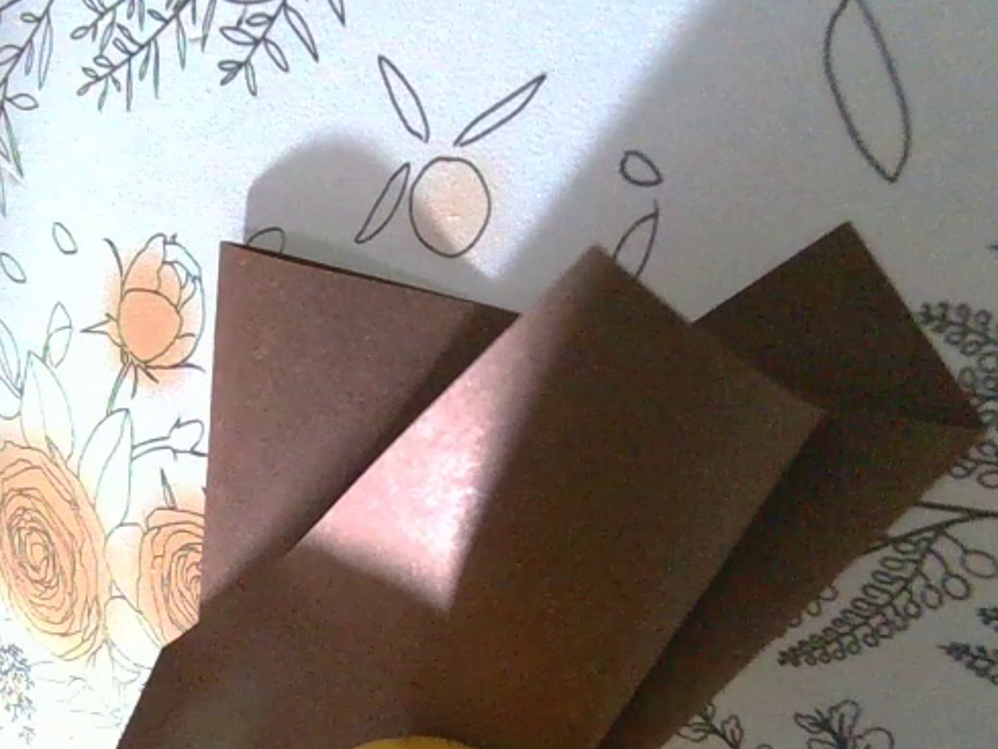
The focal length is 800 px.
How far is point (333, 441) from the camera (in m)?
0.090
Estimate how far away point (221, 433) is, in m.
0.101
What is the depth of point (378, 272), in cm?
8.2
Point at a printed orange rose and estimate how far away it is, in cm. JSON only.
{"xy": [41, 529], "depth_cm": 13.5}
